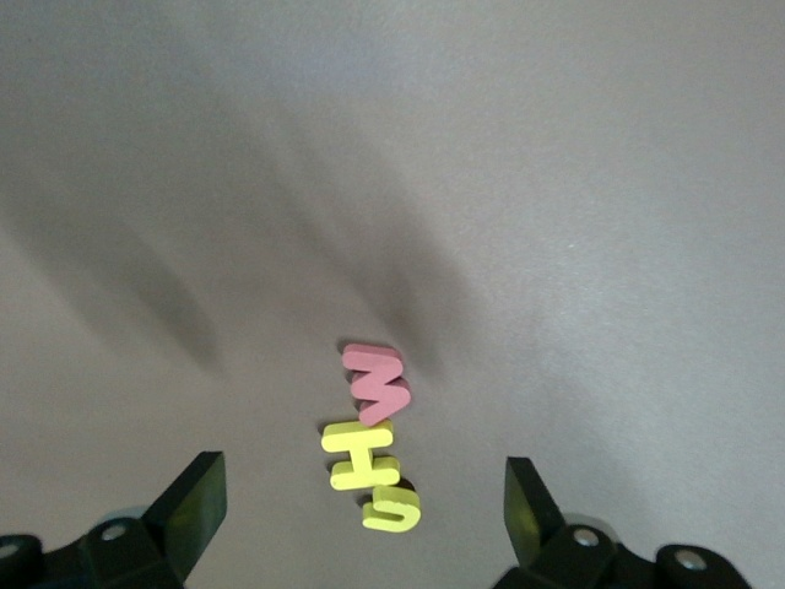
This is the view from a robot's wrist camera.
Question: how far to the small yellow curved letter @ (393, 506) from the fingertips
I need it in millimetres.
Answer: 56 mm

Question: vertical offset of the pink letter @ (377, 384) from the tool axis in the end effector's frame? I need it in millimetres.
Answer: 24 mm up

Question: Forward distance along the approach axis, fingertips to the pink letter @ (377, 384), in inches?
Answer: 1.3 in

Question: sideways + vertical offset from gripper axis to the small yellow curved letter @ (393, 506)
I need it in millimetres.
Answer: 9 mm to the right and 34 mm down

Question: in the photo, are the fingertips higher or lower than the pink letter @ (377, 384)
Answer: lower

